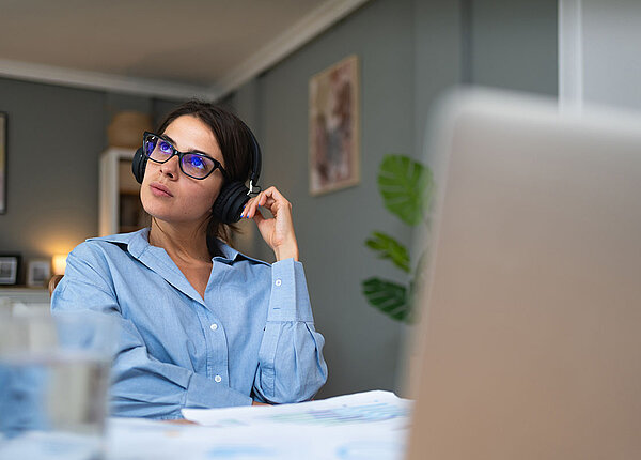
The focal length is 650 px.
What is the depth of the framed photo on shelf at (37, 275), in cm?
518.4
